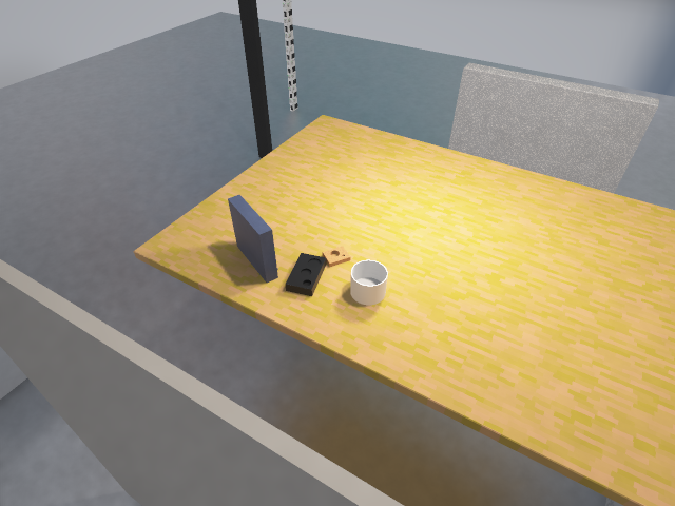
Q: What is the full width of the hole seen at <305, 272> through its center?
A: Roughly 28 mm.
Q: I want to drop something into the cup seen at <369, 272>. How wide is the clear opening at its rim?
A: Roughly 85 mm.
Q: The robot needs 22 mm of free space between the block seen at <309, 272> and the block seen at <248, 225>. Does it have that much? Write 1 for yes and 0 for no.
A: 1
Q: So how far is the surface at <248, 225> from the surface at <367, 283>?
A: Roughly 331 mm.
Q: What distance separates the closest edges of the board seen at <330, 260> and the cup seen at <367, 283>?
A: Roughly 77 mm.
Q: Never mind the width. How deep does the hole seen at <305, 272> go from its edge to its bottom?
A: Roughly 6 mm.
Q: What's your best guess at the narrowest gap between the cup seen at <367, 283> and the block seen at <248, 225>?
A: Roughly 192 mm.
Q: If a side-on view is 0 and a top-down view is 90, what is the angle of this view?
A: Roughly 43°.
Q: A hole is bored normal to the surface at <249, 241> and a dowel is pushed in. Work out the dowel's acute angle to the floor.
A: Roughly 0°.
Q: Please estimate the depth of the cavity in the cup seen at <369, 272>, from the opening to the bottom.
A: Roughly 60 mm.
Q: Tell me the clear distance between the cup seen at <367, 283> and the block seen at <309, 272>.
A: Roughly 86 mm.
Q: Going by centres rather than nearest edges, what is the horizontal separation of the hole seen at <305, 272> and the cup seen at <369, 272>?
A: Roughly 163 mm.
